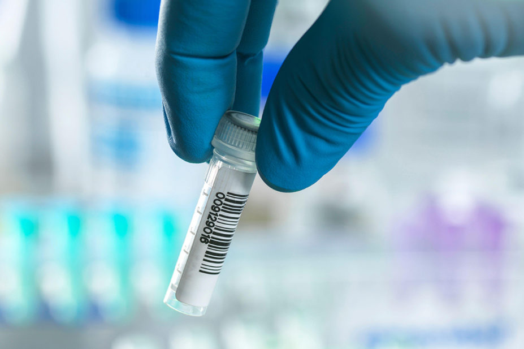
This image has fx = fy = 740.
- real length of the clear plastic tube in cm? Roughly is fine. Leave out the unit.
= 5
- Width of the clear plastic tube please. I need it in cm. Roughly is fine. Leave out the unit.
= 1
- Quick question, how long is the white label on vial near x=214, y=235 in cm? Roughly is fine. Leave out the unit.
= 3
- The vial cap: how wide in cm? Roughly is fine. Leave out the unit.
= 1
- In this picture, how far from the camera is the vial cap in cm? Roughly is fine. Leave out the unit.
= 17
